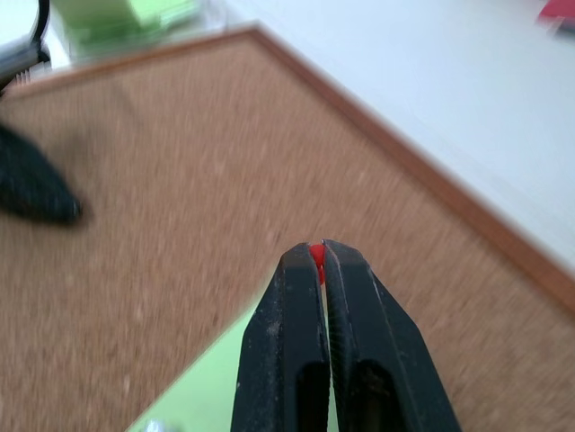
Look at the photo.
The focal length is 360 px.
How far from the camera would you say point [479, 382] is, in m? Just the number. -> 0.116
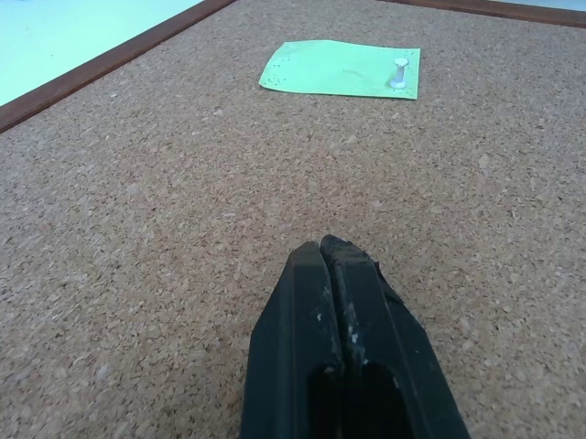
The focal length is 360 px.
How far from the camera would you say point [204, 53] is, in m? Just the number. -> 0.198
